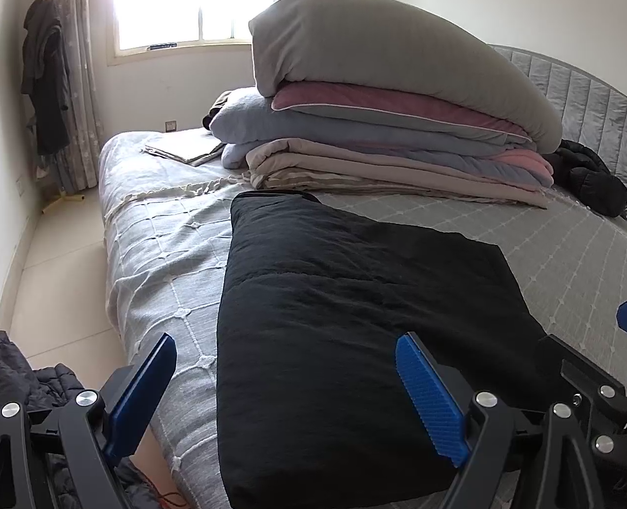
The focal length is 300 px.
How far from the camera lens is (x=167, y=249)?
1.301 ft

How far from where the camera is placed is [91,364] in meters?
0.69

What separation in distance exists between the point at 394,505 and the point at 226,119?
0.72 meters

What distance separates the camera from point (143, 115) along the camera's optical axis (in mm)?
1706

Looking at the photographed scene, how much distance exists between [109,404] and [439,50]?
2.294ft

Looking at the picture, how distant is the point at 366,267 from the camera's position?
262 mm

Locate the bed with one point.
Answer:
[582,268]

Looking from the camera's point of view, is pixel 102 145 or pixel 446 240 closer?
pixel 446 240

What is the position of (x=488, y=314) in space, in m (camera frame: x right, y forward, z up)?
(0.148, 0.221, -0.049)

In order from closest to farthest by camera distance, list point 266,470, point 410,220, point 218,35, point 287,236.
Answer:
point 266,470 < point 287,236 < point 410,220 < point 218,35

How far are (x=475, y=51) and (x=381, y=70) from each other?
24.7 cm

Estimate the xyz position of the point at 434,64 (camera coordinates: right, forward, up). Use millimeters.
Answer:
(258, 501, 387)

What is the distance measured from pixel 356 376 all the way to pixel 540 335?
173 mm

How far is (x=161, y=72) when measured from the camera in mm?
1625

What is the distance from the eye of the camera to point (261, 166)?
59.6 cm

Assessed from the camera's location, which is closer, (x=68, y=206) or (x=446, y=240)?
(x=446, y=240)

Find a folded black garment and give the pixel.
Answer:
(356,351)

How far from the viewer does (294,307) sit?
0.20 meters

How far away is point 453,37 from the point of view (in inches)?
18.69
